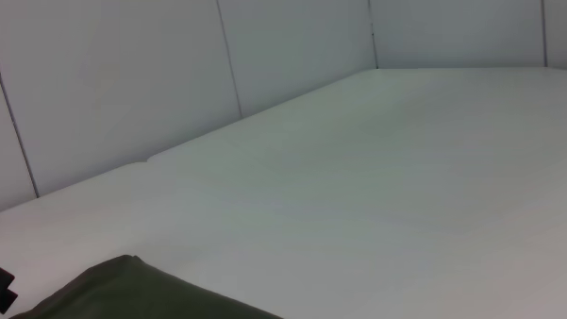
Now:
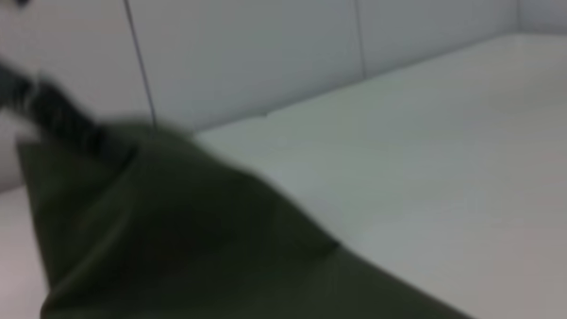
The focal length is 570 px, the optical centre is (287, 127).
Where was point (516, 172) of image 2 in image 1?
[360, 191]
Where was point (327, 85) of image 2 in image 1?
[205, 127]
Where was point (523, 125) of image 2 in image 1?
[370, 150]
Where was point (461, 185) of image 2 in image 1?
[315, 207]
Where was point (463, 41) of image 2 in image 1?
[328, 79]
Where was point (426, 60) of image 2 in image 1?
[296, 98]
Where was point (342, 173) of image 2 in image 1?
[214, 207]
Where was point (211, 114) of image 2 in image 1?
[90, 164]
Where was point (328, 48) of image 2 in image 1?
[203, 92]
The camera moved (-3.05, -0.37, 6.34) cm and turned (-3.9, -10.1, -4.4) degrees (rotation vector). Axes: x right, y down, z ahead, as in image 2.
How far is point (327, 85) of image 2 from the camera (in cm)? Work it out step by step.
In image 1: (205, 127)
Lens distortion: small
Without the rotation = (205, 127) rotated by (3.9, 10.1, 4.4) degrees = (308, 86)
Parallax in x = 308 - 327 = -19 px
Pixels from centre = 308 - 287 = 21 px
Depth = (focal length · move right - pixels from centre · move ahead) / parallax = (570 · (-3.05) - 21 · 6.34) / (-19) = (-1738.5 - 133.14) / (-19) = -1871.64 / (-19) = 98.5 cm
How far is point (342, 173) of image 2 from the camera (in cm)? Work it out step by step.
In image 1: (214, 207)
Lens distortion: small
Without the rotation = (214, 207) rotated by (3.9, 10.1, 4.4) degrees = (311, 165)
Parallax in x = 311 - 342 = -31 px
Pixels from centre = 311 - 287 = 24 px
Depth = (focal length · move right - pixels from centre · move ahead) / parallax = (570 · (-3.05) - 24 · 6.34) / (-31) = (-1738.5 - 152.16) / (-31) = -1890.66 / (-31) = 61.0 cm
